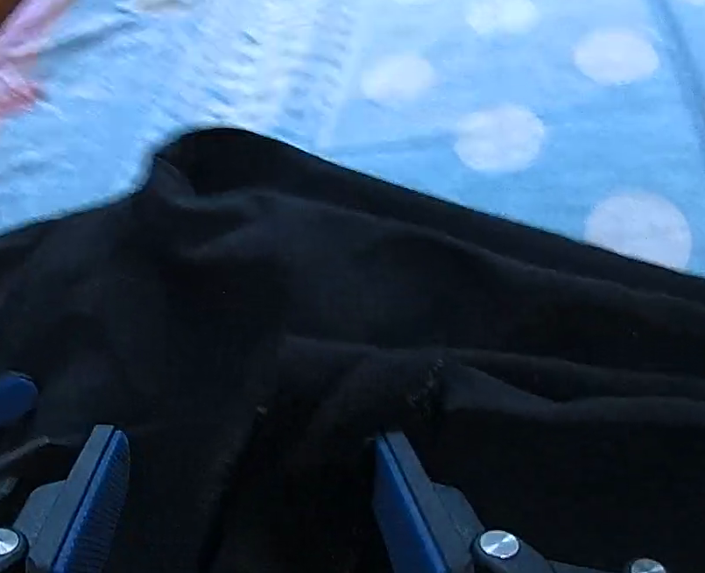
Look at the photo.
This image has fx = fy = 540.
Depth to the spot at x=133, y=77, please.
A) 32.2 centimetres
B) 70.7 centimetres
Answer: A
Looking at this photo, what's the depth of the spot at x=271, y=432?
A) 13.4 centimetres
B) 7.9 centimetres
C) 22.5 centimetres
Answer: A
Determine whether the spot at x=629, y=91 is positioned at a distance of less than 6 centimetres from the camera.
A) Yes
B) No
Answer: B
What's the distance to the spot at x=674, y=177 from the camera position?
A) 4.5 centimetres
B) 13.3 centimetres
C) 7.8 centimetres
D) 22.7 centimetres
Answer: B
